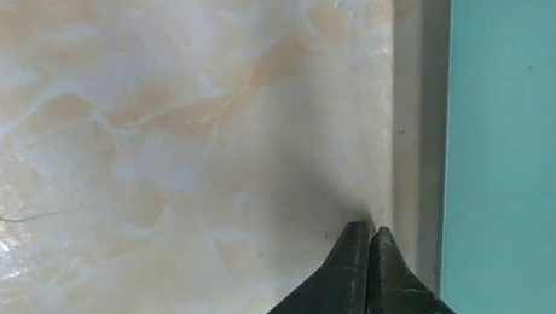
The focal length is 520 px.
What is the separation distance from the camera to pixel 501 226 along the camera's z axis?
0.502 ft

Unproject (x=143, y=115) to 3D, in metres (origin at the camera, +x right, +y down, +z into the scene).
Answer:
(-0.031, -0.010, 0.129)

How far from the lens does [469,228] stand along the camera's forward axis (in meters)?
0.152

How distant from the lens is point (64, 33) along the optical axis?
120 mm

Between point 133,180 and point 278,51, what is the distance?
0.047 metres

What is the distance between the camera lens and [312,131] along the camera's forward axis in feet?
0.446

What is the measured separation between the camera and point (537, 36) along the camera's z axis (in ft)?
0.433

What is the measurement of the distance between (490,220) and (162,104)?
9.9cm

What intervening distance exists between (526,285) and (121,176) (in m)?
0.129

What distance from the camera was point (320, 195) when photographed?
143 millimetres

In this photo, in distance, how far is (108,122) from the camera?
0.128 meters

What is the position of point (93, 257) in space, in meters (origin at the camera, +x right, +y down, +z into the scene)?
(-0.045, 0.026, 0.140)

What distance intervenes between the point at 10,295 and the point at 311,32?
0.324ft

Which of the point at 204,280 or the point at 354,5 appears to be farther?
the point at 204,280

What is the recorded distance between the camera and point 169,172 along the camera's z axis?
135mm

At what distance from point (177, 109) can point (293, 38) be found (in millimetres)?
32

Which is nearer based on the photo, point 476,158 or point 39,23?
point 39,23

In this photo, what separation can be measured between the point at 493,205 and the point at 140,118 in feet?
0.333

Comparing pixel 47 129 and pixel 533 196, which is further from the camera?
pixel 533 196

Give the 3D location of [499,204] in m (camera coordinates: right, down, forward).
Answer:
(0.067, 0.014, 0.150)

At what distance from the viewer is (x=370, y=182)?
0.472ft
